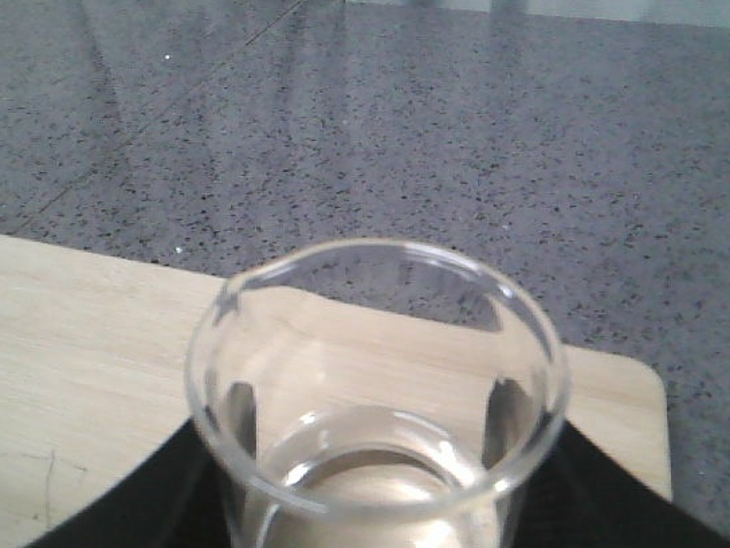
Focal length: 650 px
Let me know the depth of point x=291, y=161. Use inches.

about 11.1 in

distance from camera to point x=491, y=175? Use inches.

about 10.6 in

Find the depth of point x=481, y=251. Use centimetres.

about 22.8 cm

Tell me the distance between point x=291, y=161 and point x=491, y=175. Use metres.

about 0.085 m

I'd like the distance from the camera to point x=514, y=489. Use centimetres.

about 9.1 cm

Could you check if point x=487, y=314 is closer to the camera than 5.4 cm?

no

